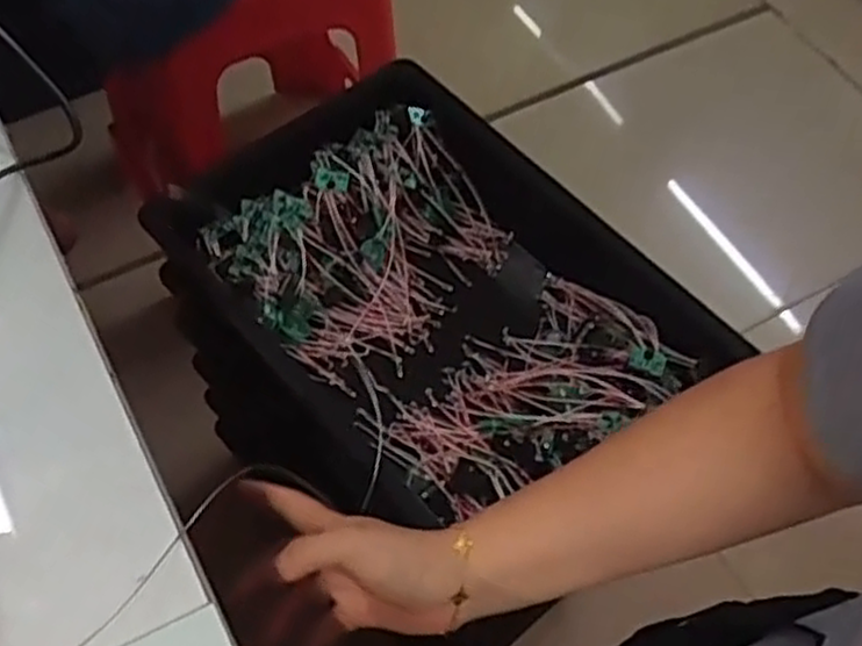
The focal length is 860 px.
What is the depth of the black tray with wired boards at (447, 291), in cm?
76.2
